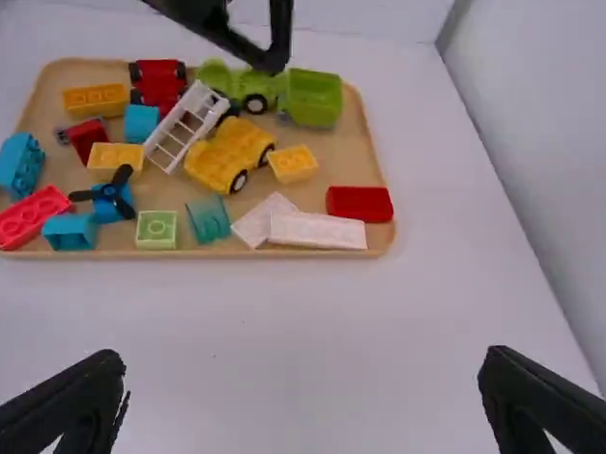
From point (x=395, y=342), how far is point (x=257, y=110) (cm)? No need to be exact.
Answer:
30cm
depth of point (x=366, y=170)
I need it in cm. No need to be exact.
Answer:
44cm
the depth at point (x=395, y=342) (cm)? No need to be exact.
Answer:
34cm
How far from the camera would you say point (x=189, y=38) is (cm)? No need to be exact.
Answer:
53cm
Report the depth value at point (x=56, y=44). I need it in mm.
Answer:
475mm
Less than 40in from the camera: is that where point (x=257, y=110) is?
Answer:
yes
